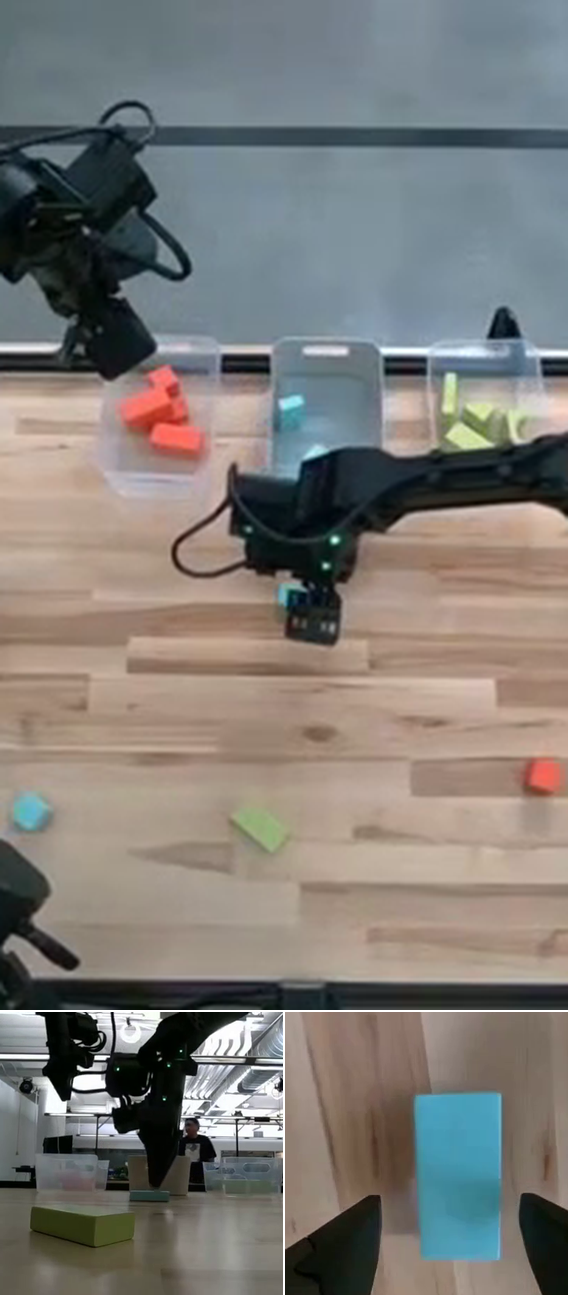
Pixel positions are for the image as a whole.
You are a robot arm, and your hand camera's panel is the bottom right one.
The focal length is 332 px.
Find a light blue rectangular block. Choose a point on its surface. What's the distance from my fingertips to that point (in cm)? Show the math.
Where the fingertips would meet: pixel (454, 1207), depth ≈ 10.9 cm
Light blue rectangular block: pixel (459, 1174), depth ≈ 11.6 cm
Ahead = object depth - fingertip depth = 11.6 - 10.9 = 0.7 cm
Right of the fingertips ≈ 0.2 cm
Down from the fingertips ≈ -1.0 cm
Distance = sqrt(ahead^2 + right^2 + down^2) = sqrt(0.7^2 + 0.2^2 + (-1.0)^2) = 1.2 cm
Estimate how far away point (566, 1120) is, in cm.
12.2
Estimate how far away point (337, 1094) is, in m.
0.127
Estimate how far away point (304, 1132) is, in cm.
13.2
